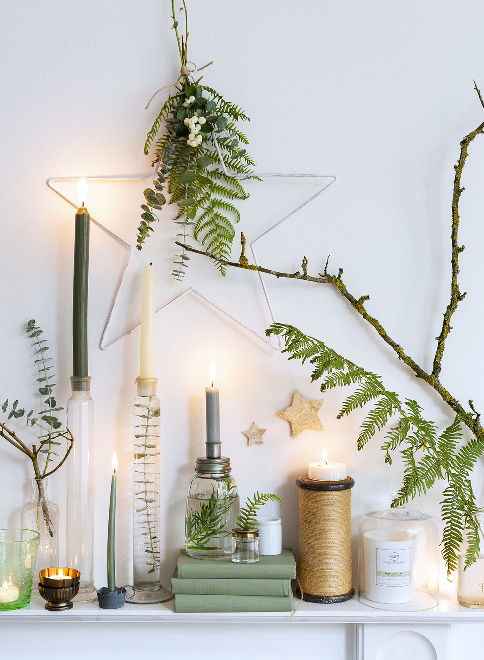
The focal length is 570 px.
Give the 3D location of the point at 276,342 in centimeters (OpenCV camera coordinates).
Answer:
(6, 2, 99)

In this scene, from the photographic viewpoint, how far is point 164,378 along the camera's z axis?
38.9 inches

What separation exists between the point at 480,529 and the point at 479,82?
0.77m

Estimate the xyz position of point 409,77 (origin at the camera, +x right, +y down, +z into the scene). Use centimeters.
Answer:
(30, -45, 100)

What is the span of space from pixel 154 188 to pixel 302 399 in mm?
454

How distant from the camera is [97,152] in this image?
999mm

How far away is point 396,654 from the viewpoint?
0.91m

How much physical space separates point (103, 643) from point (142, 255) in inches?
25.8

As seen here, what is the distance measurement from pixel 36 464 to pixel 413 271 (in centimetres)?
73

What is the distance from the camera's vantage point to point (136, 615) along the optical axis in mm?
855

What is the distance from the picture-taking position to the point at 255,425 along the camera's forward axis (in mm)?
979

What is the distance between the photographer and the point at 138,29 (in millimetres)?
1004

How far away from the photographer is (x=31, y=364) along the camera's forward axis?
0.99 meters

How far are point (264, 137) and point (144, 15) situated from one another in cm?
30

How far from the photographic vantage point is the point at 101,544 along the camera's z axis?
972mm

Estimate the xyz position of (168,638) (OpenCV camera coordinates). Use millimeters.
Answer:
(-121, 511, 937)

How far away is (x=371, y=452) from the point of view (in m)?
0.98

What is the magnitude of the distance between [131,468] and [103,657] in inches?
12.1
